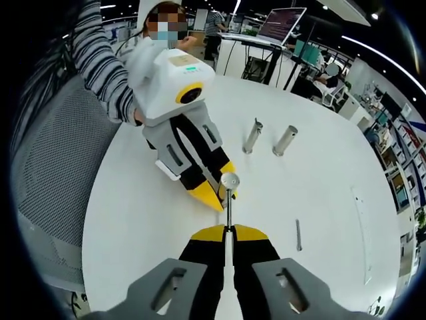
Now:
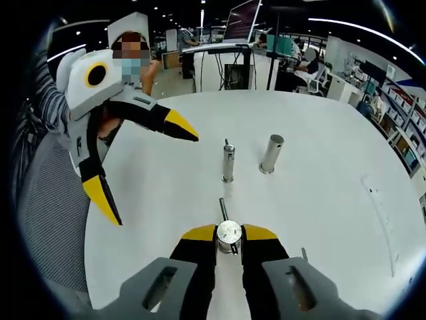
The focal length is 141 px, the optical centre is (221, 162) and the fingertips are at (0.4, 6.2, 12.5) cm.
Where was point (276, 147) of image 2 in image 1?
[291, 135]
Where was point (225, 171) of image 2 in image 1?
[247, 143]
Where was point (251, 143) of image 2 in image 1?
[268, 128]
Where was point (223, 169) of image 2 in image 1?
[247, 140]
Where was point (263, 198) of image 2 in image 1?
[272, 173]
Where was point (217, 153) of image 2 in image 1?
[241, 129]
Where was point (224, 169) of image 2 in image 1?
[248, 140]
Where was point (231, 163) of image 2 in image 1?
[256, 137]
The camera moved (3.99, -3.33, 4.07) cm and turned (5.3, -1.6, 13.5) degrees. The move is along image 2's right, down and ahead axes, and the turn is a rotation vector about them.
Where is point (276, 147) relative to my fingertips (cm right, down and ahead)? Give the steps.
In image 1: (291, 135)
Lens distortion: too large to triangulate
Depth by eye ≈ 17.6 cm
Right of the camera ≈ 7.3 cm
Down from the camera ≈ -2.1 cm
From the fingertips = (right, down, depth) - fingertips = (7.3, -2.1, 17.6) - (0.4, 6.2, 12.5) = (6.9, -8.3, 5.1) cm
Would the fingertips close on that exact spot? no
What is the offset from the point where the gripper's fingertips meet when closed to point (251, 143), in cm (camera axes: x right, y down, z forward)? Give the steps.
In image 1: (268, 128)
Lens distortion: too large to triangulate
Depth by eye ≈ 26.4 cm
Right of the camera ≈ 5.7 cm
Down from the camera ≈ -3.8 cm
From the fingertips = (right, down, depth) - fingertips = (5.7, -3.8, 26.4) - (0.4, 6.2, 12.5) = (5.3, -10.0, 13.9) cm
Would the fingertips close on that exact spot? no
